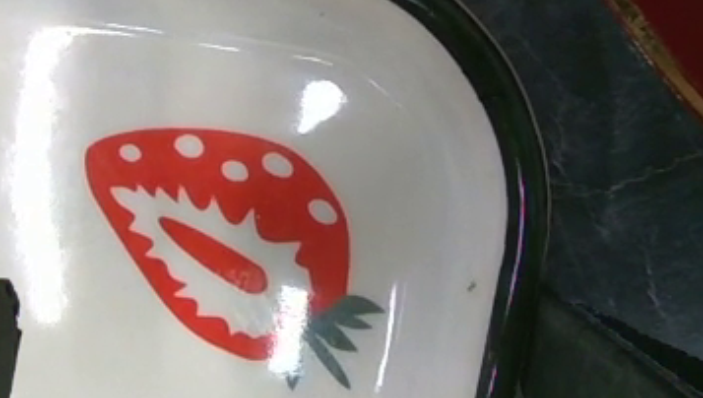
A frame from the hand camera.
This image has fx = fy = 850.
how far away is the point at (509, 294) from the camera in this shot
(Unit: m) 0.152
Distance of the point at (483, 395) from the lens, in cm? 16.1
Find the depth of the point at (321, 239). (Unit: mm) 168
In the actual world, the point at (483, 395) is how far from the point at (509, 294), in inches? 0.9
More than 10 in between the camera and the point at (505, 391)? Nope.
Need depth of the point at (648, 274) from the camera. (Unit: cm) 14.8
